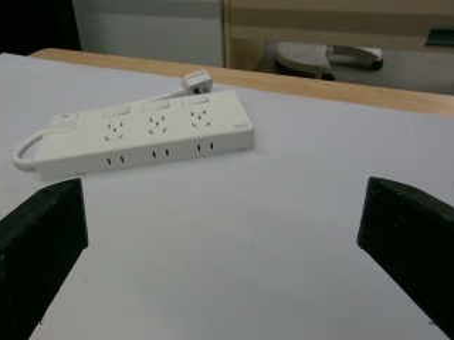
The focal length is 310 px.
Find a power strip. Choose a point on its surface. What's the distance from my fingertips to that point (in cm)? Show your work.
Where the fingertips would meet: at (219, 187), depth ≈ 11.2 cm
Power strip: at (159, 131), depth ≈ 30.6 cm
Forward = object depth − fingertip depth = 30.6 − 11.2 = 19.4 cm
Right of the fingertips ≈ -4.4 cm
Down from the fingertips ≈ -4.5 cm
Total distance = √(forward² + right² + down²) = √(19.4² + (-4.4)² + (-4.5)²) = 20.4 cm
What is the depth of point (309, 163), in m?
0.286
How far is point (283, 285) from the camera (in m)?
0.198
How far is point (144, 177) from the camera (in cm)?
29.2
